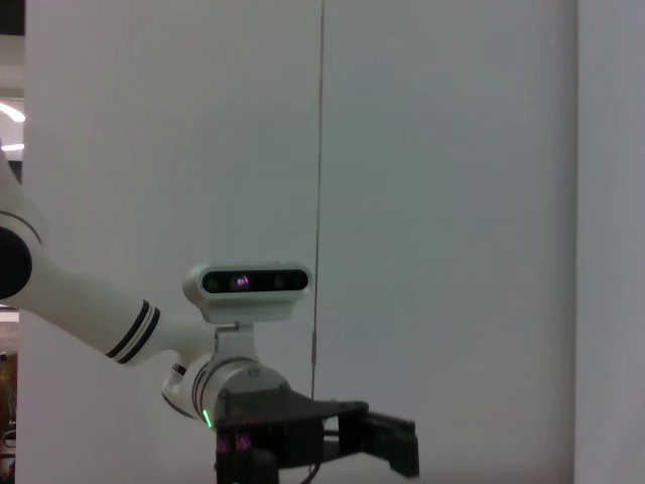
how far away is pixel (61, 122) from the camera in this shot
a. 736 millimeters
b. 459 millimeters

a

depth of pixel (573, 243)
a. 812 millimeters
b. 1630 millimeters

a

What depth would a depth sensor at the camera report for pixel (190, 214)?
a. 757 millimeters
b. 1491 millimeters

a

Quick one: depth of pixel (510, 222)?
a. 1335 millimeters
b. 802 millimeters
c. 3697 millimeters
d. 2222 millimeters

b

Work out how far pixel (38, 63) is from the camera's viewpoint.
a. 731 millimeters
b. 1594 millimeters
c. 7588 millimeters
d. 3478 millimeters

a

